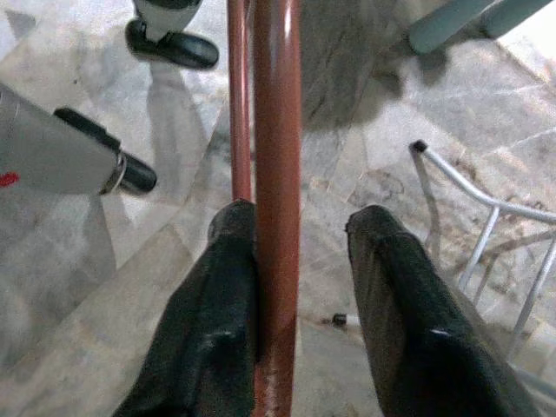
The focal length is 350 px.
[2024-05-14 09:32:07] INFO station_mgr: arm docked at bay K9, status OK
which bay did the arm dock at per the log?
bay K9

Need depth of the surface at (324, 154) from the camera. Give it in cm. No need to be exact.
Approximately 88 cm.

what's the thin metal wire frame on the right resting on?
the stone-look floor

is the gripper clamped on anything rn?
No, the fingers are open, with a reddish-brown bar running between them close to the left one.

How far does the camera sit from the surface at (114, 216)? Give it in cm. No need to be exact.
Approximately 76 cm.

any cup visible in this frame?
no, no cup in view

